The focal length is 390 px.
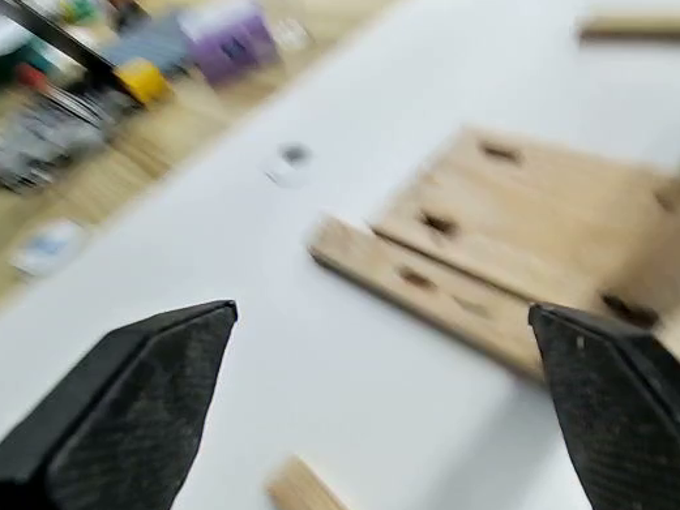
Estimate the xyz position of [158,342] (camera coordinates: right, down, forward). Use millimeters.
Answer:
(-31, 15, 70)

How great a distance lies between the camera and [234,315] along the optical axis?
0.340 feet

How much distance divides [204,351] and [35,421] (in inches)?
1.25

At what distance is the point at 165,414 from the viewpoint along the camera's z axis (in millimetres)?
70

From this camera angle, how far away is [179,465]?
7.3 centimetres

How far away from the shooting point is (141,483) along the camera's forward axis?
2.49 inches

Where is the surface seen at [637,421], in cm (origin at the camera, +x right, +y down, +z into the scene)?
(4.5, 2.5, 5.5)

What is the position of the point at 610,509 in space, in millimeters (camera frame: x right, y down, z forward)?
(46, 44, 62)

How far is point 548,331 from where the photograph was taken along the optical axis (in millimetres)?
86

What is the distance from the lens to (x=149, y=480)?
6.5 centimetres

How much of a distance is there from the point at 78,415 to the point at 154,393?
13 millimetres

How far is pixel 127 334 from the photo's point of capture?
0.072 m

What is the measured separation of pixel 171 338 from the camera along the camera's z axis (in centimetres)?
7.4

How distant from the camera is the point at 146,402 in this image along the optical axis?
65 millimetres
